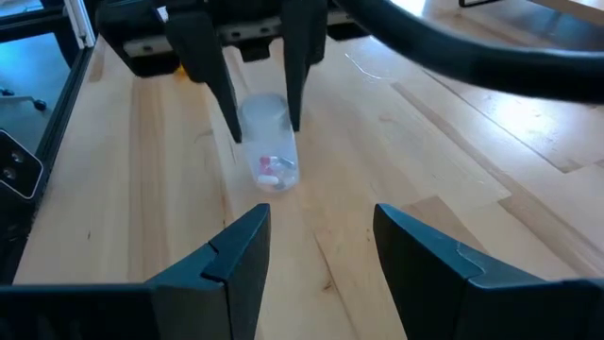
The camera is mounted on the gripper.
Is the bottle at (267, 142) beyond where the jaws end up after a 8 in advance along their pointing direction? nope
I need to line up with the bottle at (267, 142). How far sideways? left by 1.3 in
